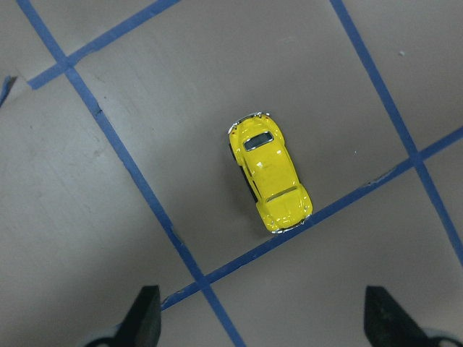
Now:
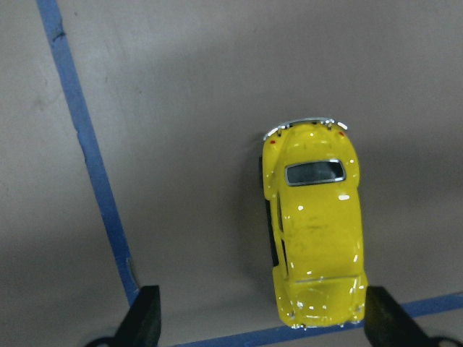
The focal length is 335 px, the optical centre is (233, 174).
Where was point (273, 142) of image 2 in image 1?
[233, 133]
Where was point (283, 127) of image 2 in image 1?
[236, 124]
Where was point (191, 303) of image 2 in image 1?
[216, 242]
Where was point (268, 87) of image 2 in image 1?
[221, 105]
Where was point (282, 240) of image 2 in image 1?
[253, 180]
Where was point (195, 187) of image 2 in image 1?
[198, 172]
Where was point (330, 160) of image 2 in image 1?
[264, 132]
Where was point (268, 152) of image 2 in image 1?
[232, 139]
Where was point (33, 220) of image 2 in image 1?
[109, 222]
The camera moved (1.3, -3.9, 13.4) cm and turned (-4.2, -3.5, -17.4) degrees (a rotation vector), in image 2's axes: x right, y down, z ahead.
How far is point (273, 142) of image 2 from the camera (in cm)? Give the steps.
In image 1: (233, 133)
Lens distortion: small
With the camera's turn undone = (233, 133) rotated by (4.2, 3.5, 17.4) degrees = (269, 113)
Disparity in y = 113 - 142 = -29 px
Pixels from centre = 113 - 174 = -61 px
Depth = (focal length * move down - pixels from centre * move ahead) / disparity = (335 * (-3.9) - (-61) * 13.4) / (-29) = (-1306.5 - (-817.4)) / (-29) = -489.1 / (-29) = 16.9 cm
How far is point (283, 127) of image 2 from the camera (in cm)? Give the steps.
In image 1: (236, 124)
Lens distortion: small
With the camera's turn undone = (236, 124) rotated by (4.2, 3.5, 17.4) degrees = (275, 105)
Disparity in y = 105 - 127 = -22 px
Pixels from centre = 105 - 174 = -69 px
Depth = (focal length * move down - pixels from centre * move ahead) / disparity = (335 * (-3.9) - (-69) * 13.4) / (-22) = (-1306.5 - (-924.6)) / (-22) = -381.9 / (-22) = 17.4 cm
